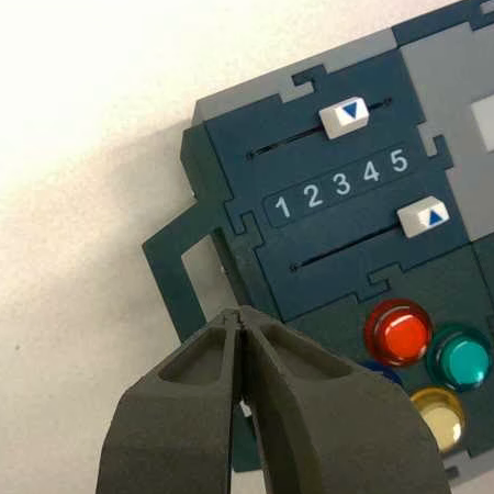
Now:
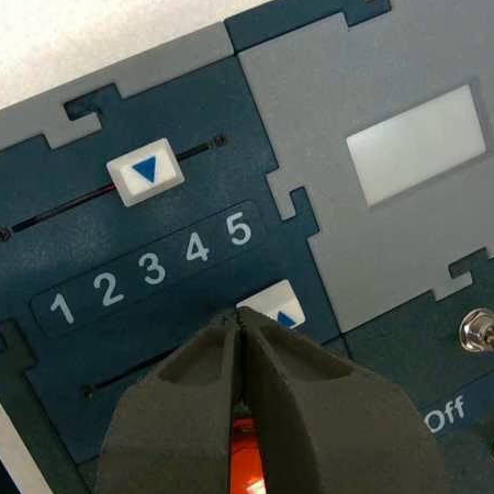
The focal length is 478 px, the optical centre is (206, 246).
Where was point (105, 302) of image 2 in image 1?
[310, 204]
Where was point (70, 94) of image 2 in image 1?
[296, 70]
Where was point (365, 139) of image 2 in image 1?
[484, 105]
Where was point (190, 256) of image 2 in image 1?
[366, 177]
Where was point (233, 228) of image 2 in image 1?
[395, 160]
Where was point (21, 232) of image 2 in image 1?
[261, 154]
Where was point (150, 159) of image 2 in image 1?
[353, 104]
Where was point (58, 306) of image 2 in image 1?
[280, 205]
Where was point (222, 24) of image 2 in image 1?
[390, 29]
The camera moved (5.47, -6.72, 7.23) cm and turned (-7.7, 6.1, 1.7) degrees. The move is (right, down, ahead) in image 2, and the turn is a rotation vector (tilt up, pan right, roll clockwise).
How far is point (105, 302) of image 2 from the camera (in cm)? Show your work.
Match in image 1: (310, 204)
Lens distortion: small
With the camera's turn undone = (310, 204) rotated by (7.7, -6.1, -1.7) degrees = (257, 137)
Disparity in y = 137 - 302 = -165 px
Pixels from centre = 137 - 246 = -109 px
Depth = (focal length * move down - pixels from centre * move ahead) / disparity = (478 * (-6.72) - (-109) * 7.23) / (-165) = (-3212.16 - (-788.07)) / (-165) = -2424.09 / (-165) = 14.7 cm
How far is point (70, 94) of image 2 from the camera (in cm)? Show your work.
Match in image 1: (296, 70)
Lens distortion: small
With the camera's turn undone = (296, 70) rotated by (7.7, -6.1, -1.7) degrees = (242, -6)
Disparity in x = 242 - 70 = 172 px
Pixels from centre = 242 - 206 = 36 px
Depth = (focal length * move right - pixels from centre * move ahead) / disparity = (478 * 5.47 - 36 * 7.23) / 172 = (2614.66 - 260.28) / 172 = 2354.38 / 172 = 13.7 cm
